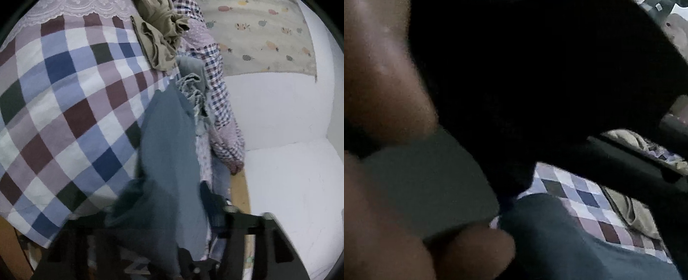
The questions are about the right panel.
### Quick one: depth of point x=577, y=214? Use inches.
10.1 inches

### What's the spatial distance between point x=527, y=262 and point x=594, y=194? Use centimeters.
21.2 centimeters

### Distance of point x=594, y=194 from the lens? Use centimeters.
31.3 centimeters

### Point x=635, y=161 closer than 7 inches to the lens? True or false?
true

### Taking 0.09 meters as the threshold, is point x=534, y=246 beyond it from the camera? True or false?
true

